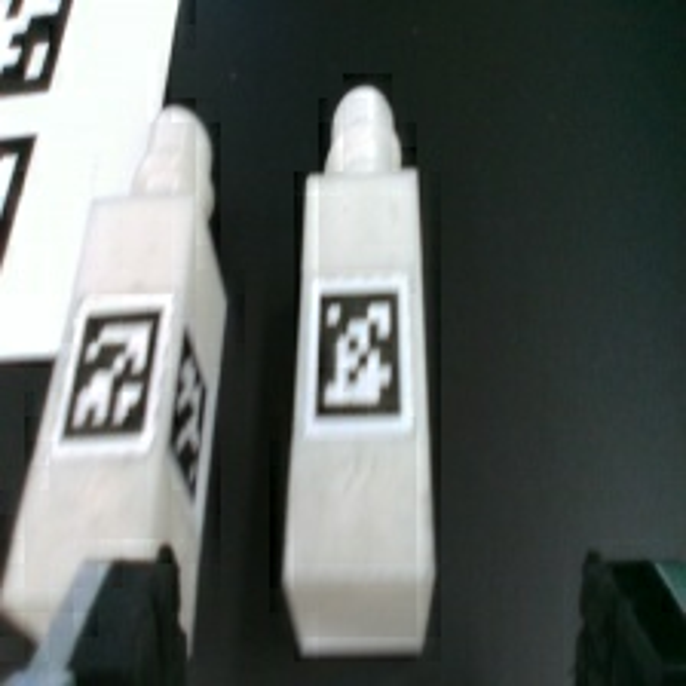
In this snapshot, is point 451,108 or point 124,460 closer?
point 124,460

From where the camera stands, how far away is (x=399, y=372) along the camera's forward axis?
0.370 ft

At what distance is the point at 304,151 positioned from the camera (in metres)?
0.177

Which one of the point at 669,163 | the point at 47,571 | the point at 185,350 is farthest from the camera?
the point at 669,163

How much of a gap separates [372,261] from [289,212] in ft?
0.175

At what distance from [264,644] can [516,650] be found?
0.204 feet

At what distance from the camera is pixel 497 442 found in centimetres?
13.7

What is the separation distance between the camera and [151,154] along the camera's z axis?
0.483 feet

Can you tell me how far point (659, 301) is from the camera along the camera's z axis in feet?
0.488

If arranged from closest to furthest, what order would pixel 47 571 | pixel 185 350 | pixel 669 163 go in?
pixel 47 571
pixel 185 350
pixel 669 163

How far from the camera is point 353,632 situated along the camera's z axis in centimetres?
11.3

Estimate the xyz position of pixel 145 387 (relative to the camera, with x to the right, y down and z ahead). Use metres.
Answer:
(-0.048, 0.007, 0.115)

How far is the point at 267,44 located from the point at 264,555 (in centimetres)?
12.2

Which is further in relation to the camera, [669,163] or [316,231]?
[669,163]

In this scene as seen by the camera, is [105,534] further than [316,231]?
No

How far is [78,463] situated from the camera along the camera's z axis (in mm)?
110

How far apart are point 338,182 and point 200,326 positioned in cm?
4.4

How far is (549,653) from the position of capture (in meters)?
0.118

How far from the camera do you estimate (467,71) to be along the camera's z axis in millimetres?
186

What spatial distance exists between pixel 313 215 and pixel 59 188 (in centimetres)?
10.7

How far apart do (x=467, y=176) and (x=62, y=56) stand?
16.6cm

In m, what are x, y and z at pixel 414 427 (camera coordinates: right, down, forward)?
(0.015, 0.011, 0.108)

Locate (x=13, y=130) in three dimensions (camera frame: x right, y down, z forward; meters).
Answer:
(-0.130, -0.045, 0.188)
